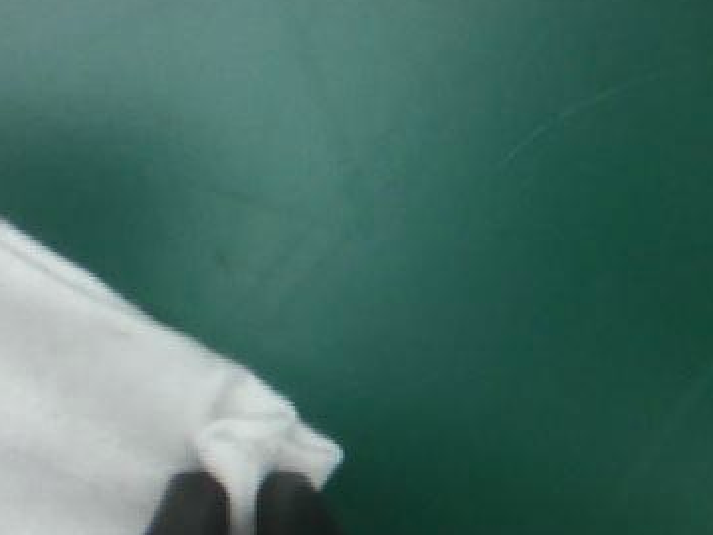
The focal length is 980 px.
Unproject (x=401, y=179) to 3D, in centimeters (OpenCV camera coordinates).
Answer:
(0.5, -1.1, 12.0)

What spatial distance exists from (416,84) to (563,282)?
0.03m

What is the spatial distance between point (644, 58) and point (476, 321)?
0.04 meters

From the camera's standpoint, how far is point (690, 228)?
0.437ft

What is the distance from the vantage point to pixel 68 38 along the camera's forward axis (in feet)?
0.35

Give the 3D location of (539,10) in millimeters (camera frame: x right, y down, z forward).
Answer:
(22, -31, 123)

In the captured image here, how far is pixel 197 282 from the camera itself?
11.4 centimetres

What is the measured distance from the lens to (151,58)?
0.11 m

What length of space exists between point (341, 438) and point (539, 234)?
36 mm

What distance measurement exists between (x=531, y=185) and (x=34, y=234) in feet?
0.20

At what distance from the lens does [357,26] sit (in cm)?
11.6

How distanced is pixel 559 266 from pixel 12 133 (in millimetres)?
69

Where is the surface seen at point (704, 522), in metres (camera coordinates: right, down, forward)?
(0.046, 0.034, 0.139)

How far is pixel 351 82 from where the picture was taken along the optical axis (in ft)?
0.38

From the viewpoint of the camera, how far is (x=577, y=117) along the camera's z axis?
12.7 cm

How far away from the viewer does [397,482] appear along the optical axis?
0.13 meters

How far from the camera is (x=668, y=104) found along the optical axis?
13.0 centimetres

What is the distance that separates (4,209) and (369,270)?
4.4cm
